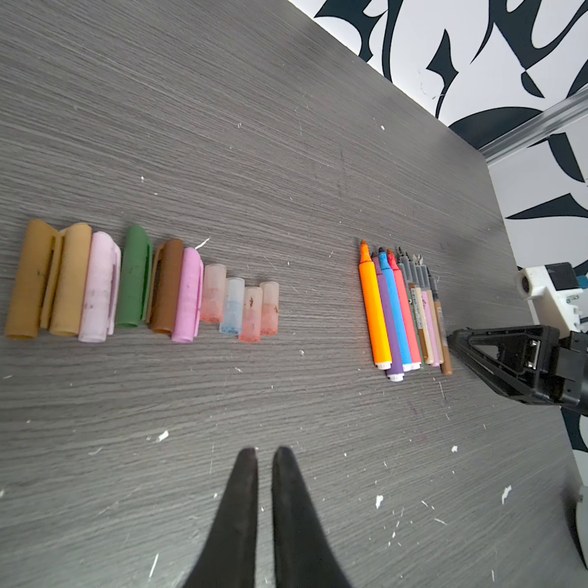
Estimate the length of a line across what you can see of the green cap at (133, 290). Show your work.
Real size ≈ 5.9 cm
Endpoints: (130, 327), (140, 226)
Size in the image = sqrt((140 - 130)^2 + (327 - 226)^2) = 101 px
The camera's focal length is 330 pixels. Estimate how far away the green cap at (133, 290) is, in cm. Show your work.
Distance from the camera = focal length * real size / size in the image = 330 * 5.9 / 101 = 19.3 cm
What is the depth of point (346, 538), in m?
0.244
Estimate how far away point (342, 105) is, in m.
0.418
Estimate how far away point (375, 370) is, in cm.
31.5
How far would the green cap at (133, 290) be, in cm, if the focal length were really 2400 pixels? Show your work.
Distance from the camera = focal length * real size / size in the image = 2400 * 5.9 / 101 = 140.2 cm
